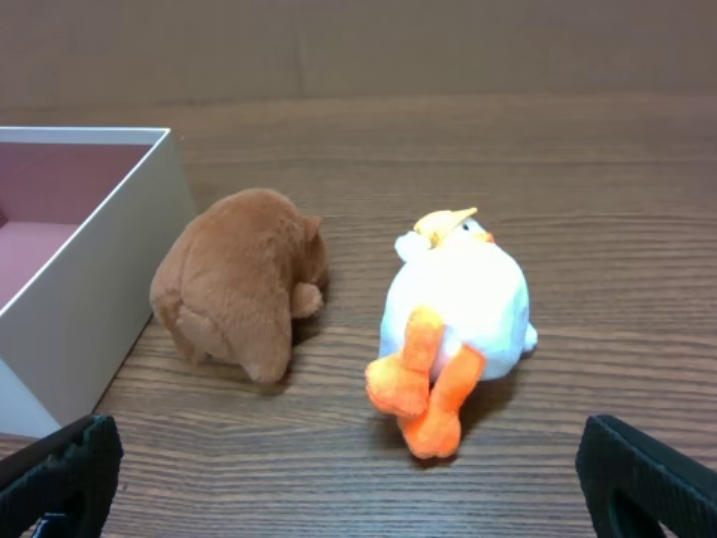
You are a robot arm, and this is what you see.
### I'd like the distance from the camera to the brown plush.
Approximately 250 mm.

